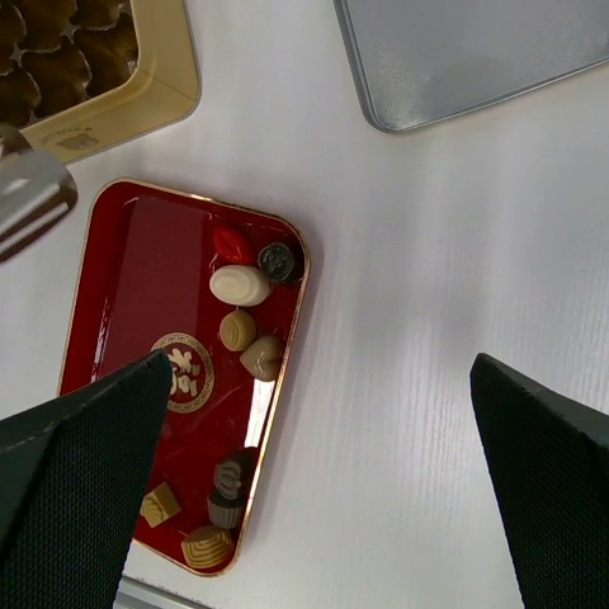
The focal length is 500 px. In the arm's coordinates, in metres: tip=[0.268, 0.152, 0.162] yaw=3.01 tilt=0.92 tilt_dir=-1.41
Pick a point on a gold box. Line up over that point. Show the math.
Gold box: at (85, 78)
Spot straight below the gripper: (414, 332)
Error right in the image ≈ -0.196 m
Error up in the image ≈ 0.157 m
Image right, in the arm's axes = (cos(yaw), sin(yaw)) = (cos(3.01), sin(3.01)) = (-0.991, 0.131)
Image up, in the arm's axes = (-sin(yaw), cos(yaw)) = (-0.131, -0.991)
Move = error right · image right + error up · image up = -0.196 · (-0.991, 0.131) + 0.157 · (-0.131, -0.991) = (0.174, -0.181) m
Target = tip + move = (0.268, 0.152) + (0.174, -0.181) = (0.442, -0.029) m
Length of the move = √(0.174² + (-0.181)²) = 0.251 m
Lined up before moving (within 0.02 m)? 0.251 ≥ 0.02, so no
